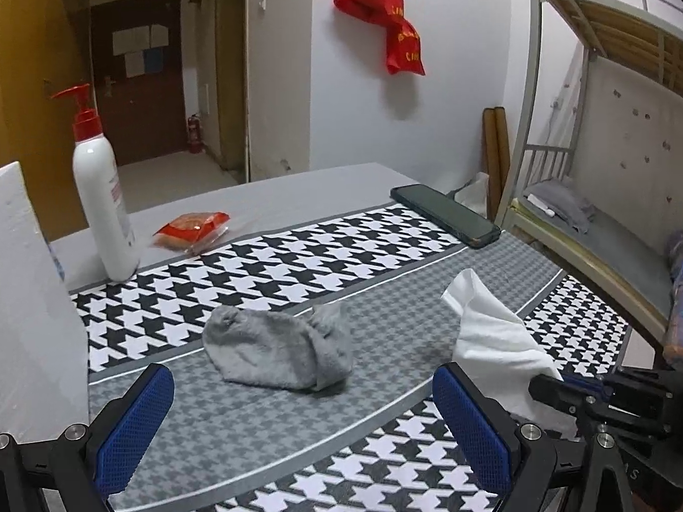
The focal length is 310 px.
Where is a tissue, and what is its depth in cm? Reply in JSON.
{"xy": [492, 326], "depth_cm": 16.8}
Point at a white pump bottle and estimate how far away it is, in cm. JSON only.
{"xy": [104, 194], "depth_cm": 23.5}
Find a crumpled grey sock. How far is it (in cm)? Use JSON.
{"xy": [279, 350], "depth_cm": 21.2}
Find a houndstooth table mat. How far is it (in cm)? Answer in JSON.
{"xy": [299, 489], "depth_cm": 14.5}
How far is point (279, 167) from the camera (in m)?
1.657
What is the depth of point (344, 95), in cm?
121.5
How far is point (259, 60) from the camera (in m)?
1.476
